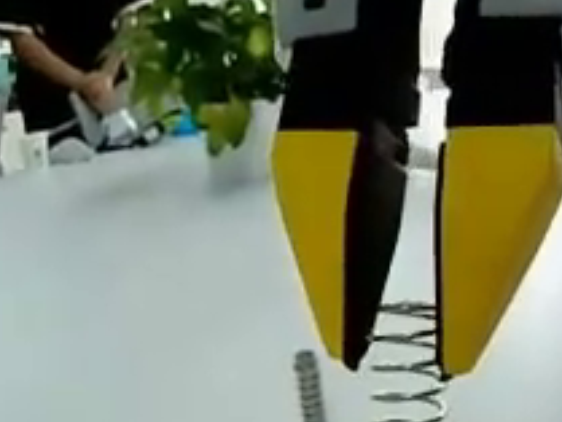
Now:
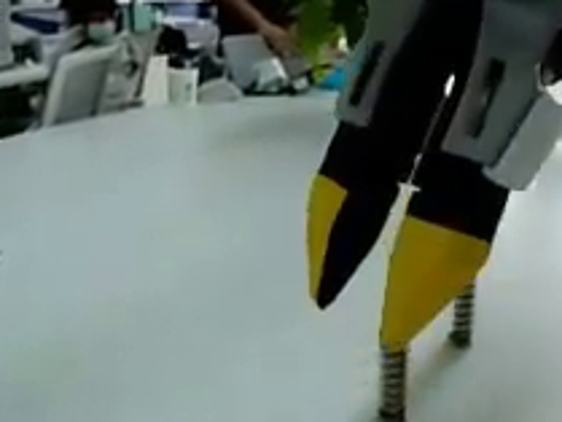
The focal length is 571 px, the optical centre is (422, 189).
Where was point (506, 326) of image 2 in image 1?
[371, 403]
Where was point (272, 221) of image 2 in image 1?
[123, 304]
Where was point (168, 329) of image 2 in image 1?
out of view
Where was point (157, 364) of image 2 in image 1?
out of view
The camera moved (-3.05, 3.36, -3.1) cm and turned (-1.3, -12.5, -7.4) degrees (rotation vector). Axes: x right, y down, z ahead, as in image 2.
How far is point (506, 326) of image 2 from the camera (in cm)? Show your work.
In image 1: (371, 403)
Lens distortion: too large to triangulate
Estimated depth ≈ 37.0 cm
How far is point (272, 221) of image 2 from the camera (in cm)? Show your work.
In image 1: (123, 304)
Lens distortion: too large to triangulate
Estimated depth ≈ 54.8 cm
